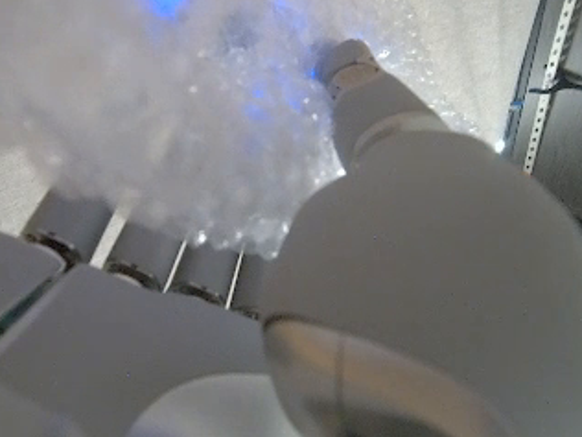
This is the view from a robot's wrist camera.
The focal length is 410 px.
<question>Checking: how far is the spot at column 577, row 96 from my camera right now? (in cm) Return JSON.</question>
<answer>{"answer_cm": 191.6}</answer>
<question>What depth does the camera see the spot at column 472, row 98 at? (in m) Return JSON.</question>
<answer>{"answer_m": 0.906}</answer>
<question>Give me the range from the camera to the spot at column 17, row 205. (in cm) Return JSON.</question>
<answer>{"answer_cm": 49.5}</answer>
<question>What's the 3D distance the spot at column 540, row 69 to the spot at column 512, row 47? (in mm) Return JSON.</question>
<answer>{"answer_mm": 1276}</answer>
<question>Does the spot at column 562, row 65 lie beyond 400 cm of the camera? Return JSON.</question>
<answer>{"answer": false}</answer>
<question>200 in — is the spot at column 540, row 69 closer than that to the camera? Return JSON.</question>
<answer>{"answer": true}</answer>
